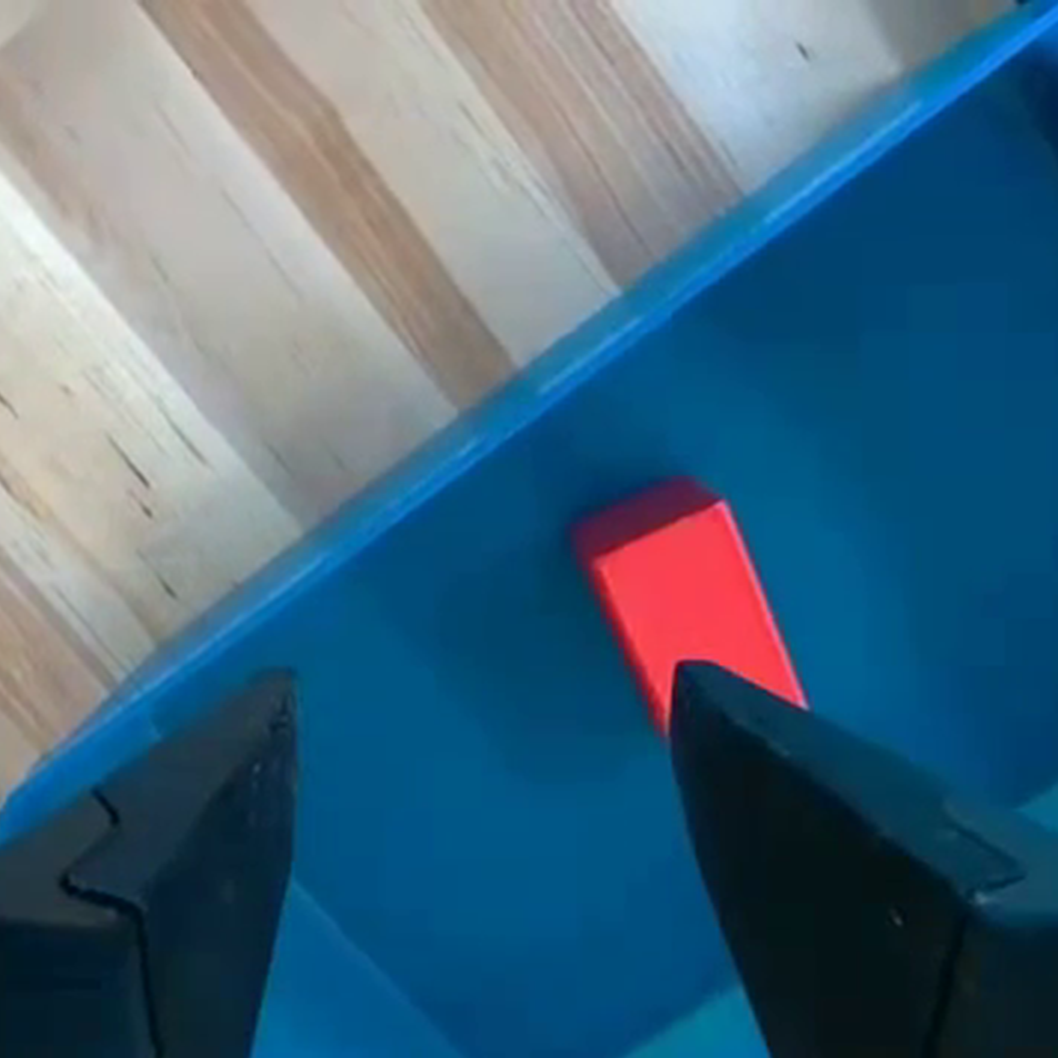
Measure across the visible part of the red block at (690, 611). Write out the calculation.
Real size ≈ 3.0 cm
Edges: (618, 641), (758, 583)
Apparent size = sqrt((758 - 618)^2 + (641 - 583)^2) = 152 px
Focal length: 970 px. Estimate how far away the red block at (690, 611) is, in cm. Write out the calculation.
Distance from the camera = focal length * real size / apparent size = 970 * 3.0 / 152 = 19.1 cm
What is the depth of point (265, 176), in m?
0.204
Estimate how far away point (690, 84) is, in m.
0.199
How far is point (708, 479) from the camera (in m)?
0.220
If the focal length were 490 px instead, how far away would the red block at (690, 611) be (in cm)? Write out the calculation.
Distance from the camera = focal length * real size / apparent size = 490 * 3.0 / 152 = 9.7 cm
